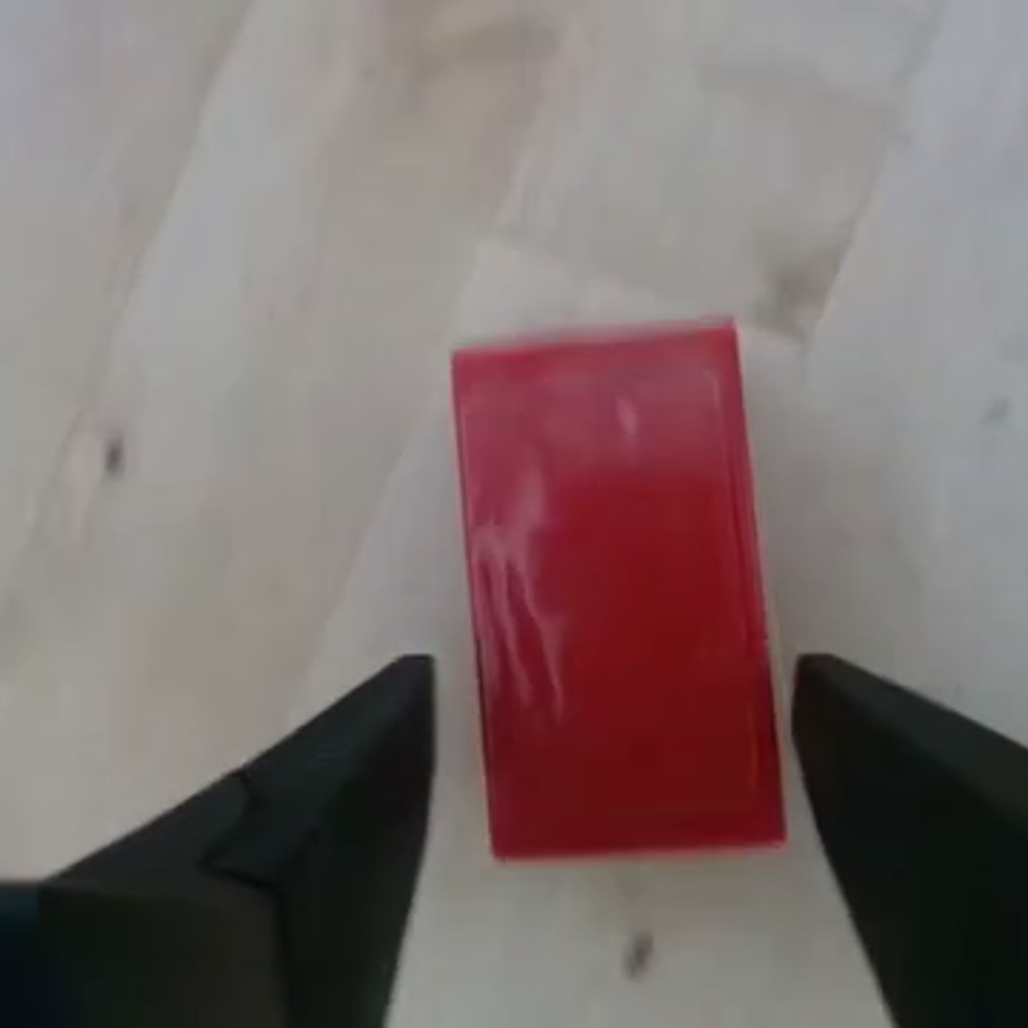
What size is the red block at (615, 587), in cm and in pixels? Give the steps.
True span ≈ 5.3 cm
Opposite edges: (594, 337), (639, 851)
Span in the image = √((639 − 594)² + (851 − 337)²) = 516 px
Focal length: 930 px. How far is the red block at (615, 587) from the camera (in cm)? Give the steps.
Depth = focal length × true span / span in the image = 930 × 5.3 / 516 = 9.6 cm
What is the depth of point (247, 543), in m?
0.127
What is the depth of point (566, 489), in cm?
9.5
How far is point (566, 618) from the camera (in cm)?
9.3
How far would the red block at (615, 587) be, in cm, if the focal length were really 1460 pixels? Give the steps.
Depth = focal length × true span / span in the image = 1460 × 5.3 / 516 = 15.0 cm
